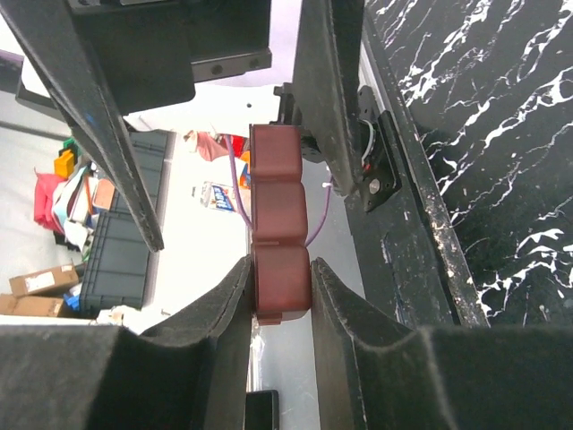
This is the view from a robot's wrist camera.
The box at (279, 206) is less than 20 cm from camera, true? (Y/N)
Y
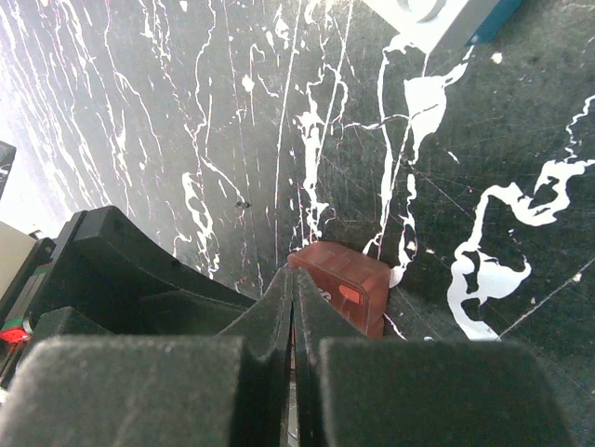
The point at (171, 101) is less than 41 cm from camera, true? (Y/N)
Y
